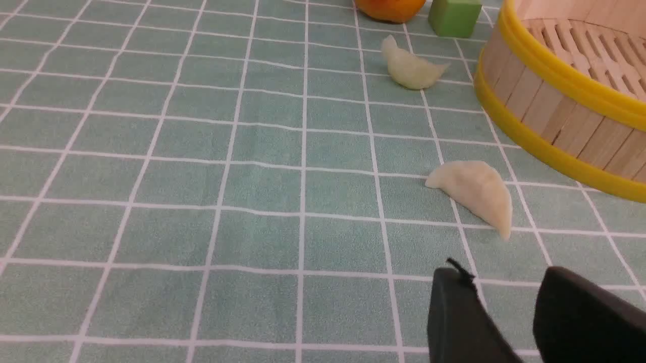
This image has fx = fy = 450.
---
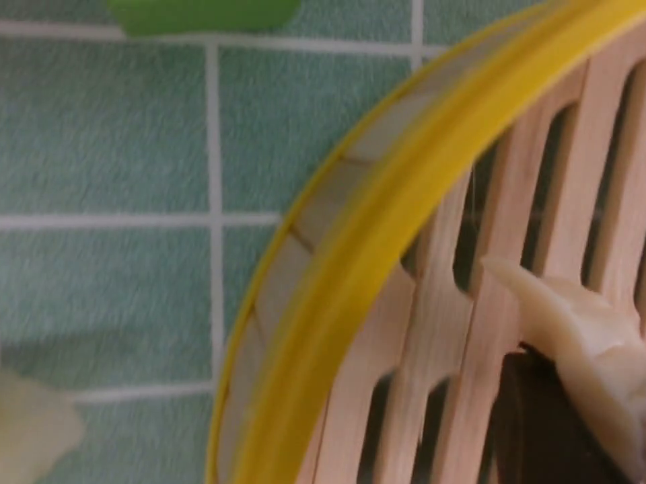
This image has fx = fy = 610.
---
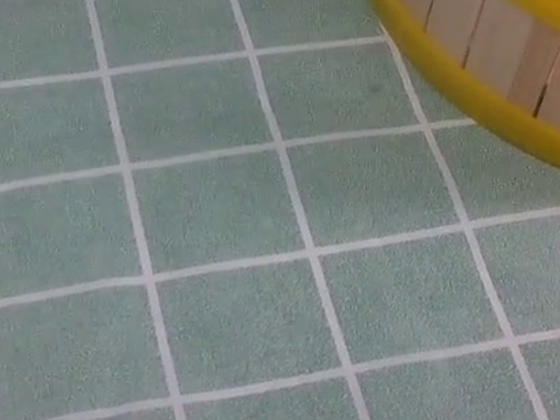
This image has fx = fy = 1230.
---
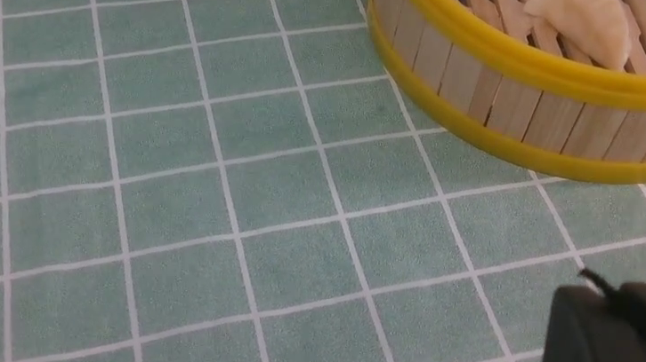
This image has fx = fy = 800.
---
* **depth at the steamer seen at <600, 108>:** 341 millimeters.
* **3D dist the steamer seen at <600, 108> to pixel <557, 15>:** 71 millimeters.
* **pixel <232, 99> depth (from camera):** 395 millimeters.
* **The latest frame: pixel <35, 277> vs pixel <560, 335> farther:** Pixel <35, 277>.
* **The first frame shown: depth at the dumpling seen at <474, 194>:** 275 millimeters.
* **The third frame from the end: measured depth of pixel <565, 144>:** 131 millimeters.
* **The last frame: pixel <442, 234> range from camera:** 356 millimeters.
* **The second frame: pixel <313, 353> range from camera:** 88 millimeters.
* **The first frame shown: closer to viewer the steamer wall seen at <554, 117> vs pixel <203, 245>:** Pixel <203, 245>.
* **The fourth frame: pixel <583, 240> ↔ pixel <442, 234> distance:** 62 millimeters.
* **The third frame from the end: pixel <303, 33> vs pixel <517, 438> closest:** Pixel <517, 438>.
